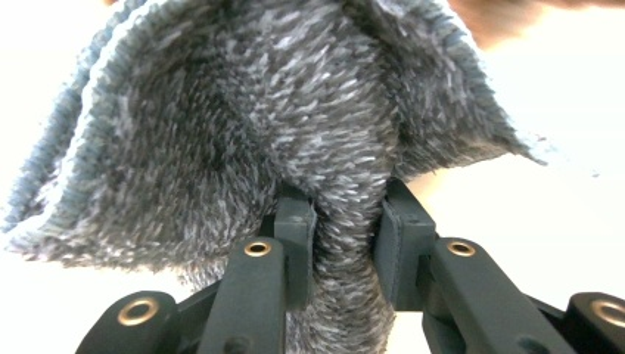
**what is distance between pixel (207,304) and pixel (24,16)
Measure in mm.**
~256 millimeters

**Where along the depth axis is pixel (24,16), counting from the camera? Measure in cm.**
~21.0 centimeters

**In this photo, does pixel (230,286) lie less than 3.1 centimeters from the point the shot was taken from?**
No

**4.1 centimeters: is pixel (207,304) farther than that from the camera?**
Yes

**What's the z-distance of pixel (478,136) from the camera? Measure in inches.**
~3.0 inches

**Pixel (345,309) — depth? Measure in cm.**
~9.7 centimeters

